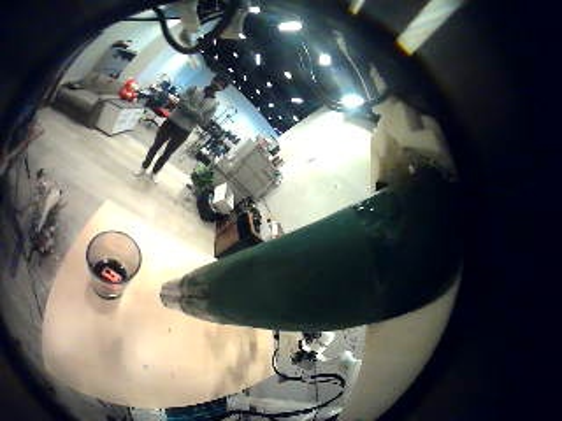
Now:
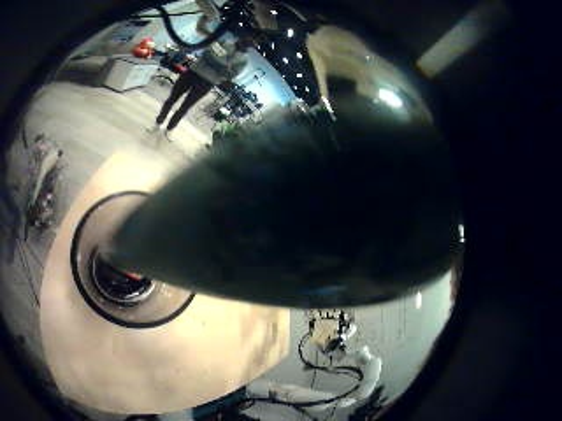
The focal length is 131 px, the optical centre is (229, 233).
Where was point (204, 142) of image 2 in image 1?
[186, 183]
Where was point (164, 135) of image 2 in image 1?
[149, 179]
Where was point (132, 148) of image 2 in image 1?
[121, 191]
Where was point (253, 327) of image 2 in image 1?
[226, 344]
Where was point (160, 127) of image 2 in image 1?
[146, 171]
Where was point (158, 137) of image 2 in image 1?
[144, 181]
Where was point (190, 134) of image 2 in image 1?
[174, 175]
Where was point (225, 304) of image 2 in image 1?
[191, 319]
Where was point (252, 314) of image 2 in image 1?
[221, 331]
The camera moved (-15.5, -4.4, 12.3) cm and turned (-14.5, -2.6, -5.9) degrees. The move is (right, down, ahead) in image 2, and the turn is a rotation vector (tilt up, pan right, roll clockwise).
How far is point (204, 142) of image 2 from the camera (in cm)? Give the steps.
In image 1: (186, 183)
Lens distortion: too large to triangulate
Depth ≈ 197.4 cm
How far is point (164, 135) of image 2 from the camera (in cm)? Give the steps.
In image 1: (149, 179)
Lens distortion: too large to triangulate
Depth ≈ 132.9 cm
